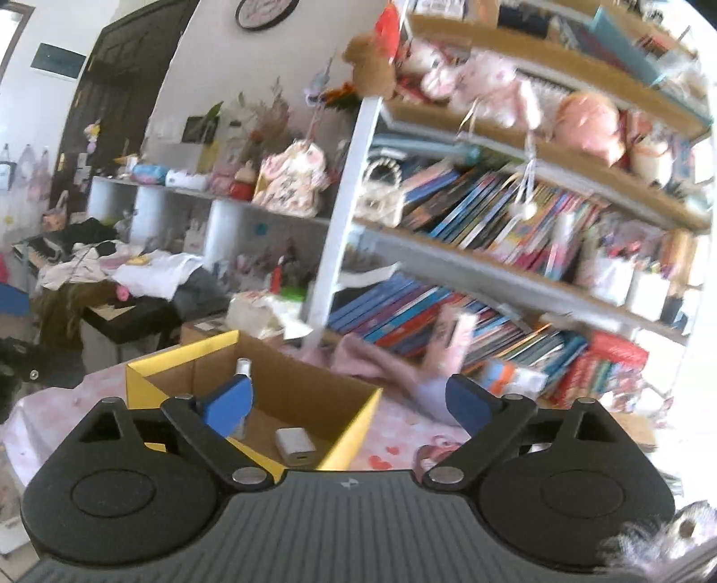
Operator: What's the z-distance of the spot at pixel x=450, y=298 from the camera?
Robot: 29.7 inches.
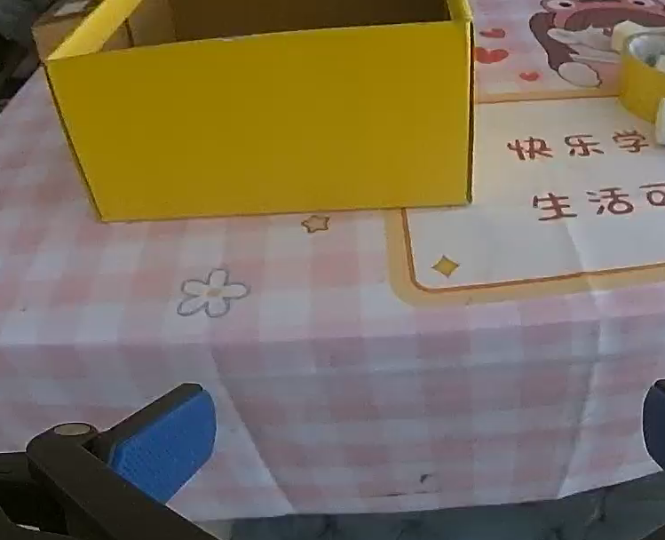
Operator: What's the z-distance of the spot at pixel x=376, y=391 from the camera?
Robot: 13.5 inches.
